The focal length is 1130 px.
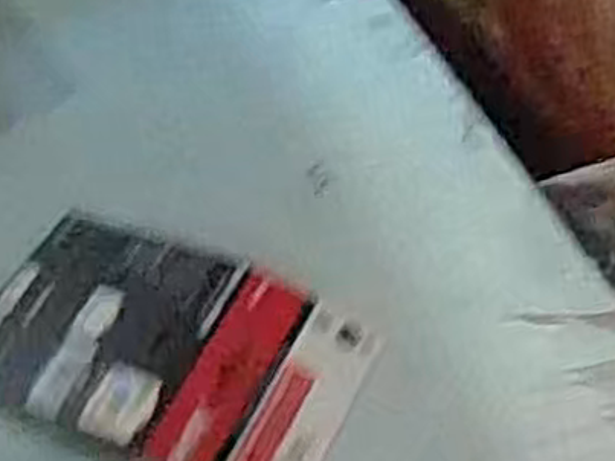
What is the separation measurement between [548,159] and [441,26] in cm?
15.8

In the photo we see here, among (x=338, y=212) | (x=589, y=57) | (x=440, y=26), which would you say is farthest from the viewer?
(x=440, y=26)

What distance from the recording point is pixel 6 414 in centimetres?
47.1

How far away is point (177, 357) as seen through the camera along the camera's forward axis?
0.475 metres

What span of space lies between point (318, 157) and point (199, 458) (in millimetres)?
181

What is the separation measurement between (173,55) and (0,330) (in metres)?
0.200

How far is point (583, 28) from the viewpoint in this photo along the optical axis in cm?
85.3

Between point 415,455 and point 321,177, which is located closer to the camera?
point 415,455

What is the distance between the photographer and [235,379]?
1.548 feet

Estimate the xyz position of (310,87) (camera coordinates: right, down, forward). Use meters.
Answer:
(0.002, -0.075, 0.600)

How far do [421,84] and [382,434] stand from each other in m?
0.207

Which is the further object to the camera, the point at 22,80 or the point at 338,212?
the point at 22,80

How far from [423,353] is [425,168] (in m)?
0.109

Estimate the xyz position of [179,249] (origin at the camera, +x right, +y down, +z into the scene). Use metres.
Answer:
(-0.058, 0.009, 0.511)

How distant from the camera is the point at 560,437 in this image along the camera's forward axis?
0.445m

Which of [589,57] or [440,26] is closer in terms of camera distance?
[589,57]

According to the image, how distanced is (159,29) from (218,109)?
7.6cm

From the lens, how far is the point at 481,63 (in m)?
1.068

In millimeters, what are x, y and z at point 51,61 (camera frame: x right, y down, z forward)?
(-143, -94, 630)

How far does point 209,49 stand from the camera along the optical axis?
0.631 metres

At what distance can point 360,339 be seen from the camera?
0.487m

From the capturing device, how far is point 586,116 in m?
0.911

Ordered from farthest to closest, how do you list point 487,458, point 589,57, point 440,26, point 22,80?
1. point 440,26
2. point 589,57
3. point 22,80
4. point 487,458
